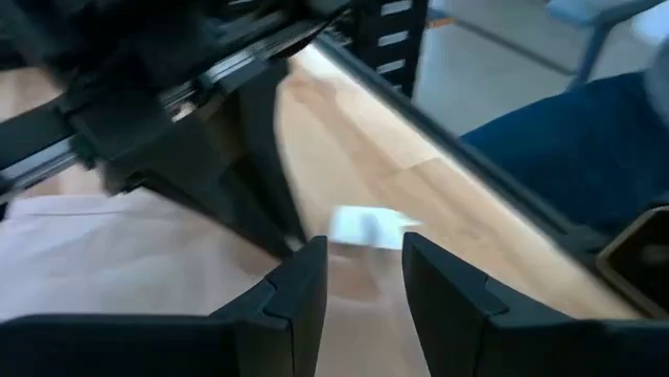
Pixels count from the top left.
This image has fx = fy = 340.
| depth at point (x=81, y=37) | 9.9 centimetres |
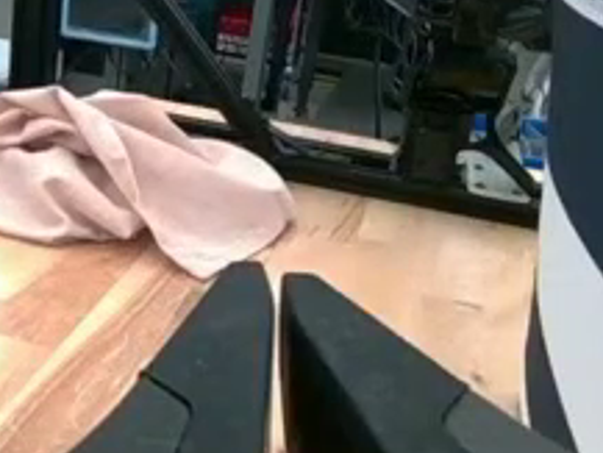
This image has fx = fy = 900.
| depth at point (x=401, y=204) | 76.9 centimetres |
